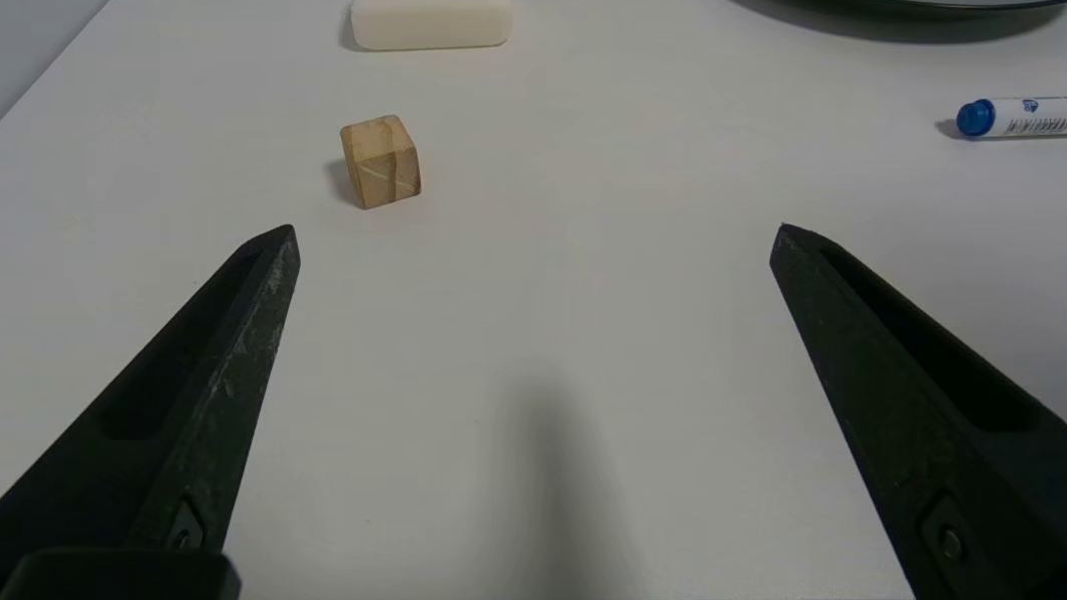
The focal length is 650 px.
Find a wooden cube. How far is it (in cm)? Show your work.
Location: (382, 155)
Endpoints: (371, 120), (392, 200)
Apparent size = √((392 - 371)² + (200 - 120)²) = 83 px
Real size ≈ 3.3 cm
Depth = focal length · real size / apparent size = 650 · 3.3 / 83 = 25.8 cm
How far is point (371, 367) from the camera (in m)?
0.21
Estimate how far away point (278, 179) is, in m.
0.28
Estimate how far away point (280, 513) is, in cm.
18.1
